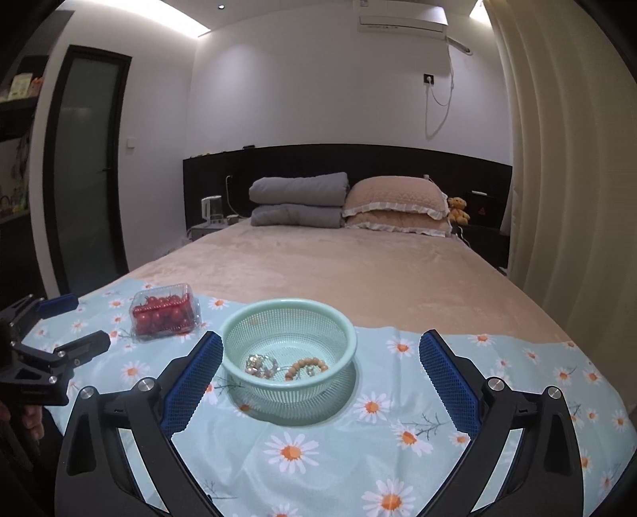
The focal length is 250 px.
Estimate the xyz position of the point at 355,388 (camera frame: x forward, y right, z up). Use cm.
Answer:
(33.3, 5.6, -18.7)

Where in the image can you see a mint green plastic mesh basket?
(255, 318)

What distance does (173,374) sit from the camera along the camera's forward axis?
0.069 meters

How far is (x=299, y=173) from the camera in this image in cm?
187.5

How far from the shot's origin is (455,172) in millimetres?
1589

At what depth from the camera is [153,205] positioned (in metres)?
1.823

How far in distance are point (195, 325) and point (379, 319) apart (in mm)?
397

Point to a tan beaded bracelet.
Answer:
(307, 368)

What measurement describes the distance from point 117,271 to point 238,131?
1608mm

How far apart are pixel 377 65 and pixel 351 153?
85.9 cm

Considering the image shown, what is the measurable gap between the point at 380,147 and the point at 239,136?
124.9 cm

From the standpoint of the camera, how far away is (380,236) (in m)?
1.295

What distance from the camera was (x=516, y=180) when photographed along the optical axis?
1.188m

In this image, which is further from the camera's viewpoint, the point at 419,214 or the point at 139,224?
the point at 139,224

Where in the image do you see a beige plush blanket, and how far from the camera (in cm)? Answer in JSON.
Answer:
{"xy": [358, 271], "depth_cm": 79.3}

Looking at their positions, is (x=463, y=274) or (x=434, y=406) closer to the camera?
(x=434, y=406)

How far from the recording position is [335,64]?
1.556 meters

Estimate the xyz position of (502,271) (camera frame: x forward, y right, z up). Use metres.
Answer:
(1.405, 1.336, -0.052)

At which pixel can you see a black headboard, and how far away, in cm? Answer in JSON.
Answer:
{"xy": [358, 167], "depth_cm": 176.1}

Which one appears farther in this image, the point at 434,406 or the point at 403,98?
the point at 403,98

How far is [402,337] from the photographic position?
1.447 ft

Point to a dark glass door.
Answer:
[86, 167]

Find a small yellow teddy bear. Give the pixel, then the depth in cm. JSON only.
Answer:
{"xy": [458, 210], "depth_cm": 157.6}
